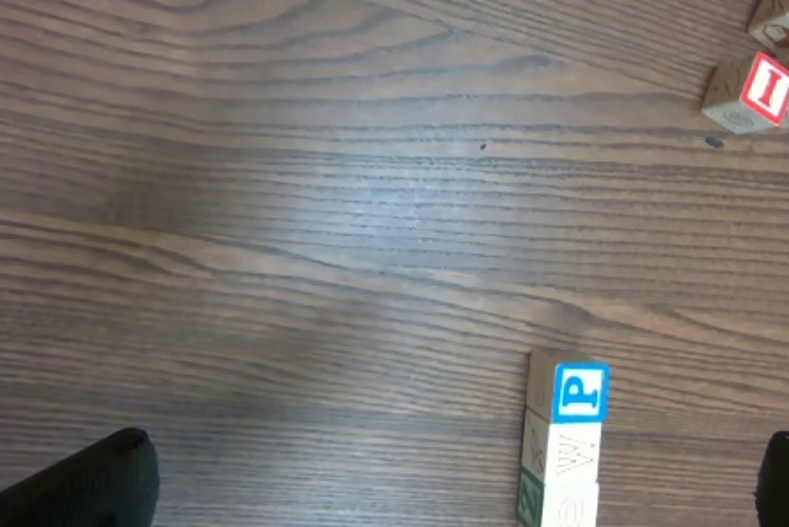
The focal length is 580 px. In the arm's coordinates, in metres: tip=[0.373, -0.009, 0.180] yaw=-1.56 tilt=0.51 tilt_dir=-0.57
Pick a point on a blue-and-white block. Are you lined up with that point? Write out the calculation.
Blue-and-white block: at (566, 389)
Where the gripper would land: (330, 315)
Error right in the picture ~ 0.110 m
Error up in the picture ~ -0.036 m
Picture right, in the arm's axes = (cos(yaw), sin(yaw)) = (cos(-1.56), sin(-1.56)) = (0.011, -1.000)
Picture up, in the arm's axes = (-sin(yaw), cos(yaw)) = (1.000, 0.011)
Move = error right * picture right + error up * picture up = 0.110 * (0.011, -1.000) + (-0.036) * (1.000, 0.011) = (-0.035, -0.110) m
Goal = tip + move = (0.373, -0.009) + (-0.035, -0.110) = (0.338, -0.119) m
Length of the move = sqrt((-0.035)**2 + (-0.110)**2) = 0.115 m
Lined up (within 0.02 m)? 0.115 >= 0.02, so no
